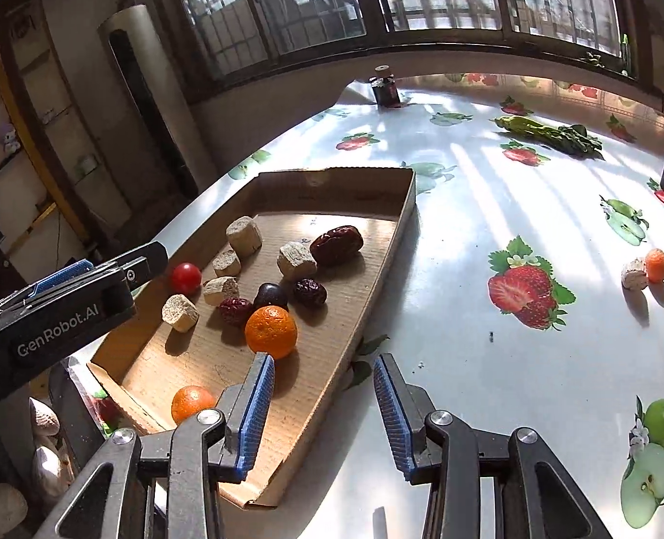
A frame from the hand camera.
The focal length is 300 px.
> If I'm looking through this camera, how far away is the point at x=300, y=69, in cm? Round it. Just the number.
128
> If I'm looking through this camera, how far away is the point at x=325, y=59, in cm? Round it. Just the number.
120
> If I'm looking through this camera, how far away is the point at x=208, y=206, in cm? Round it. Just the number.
39
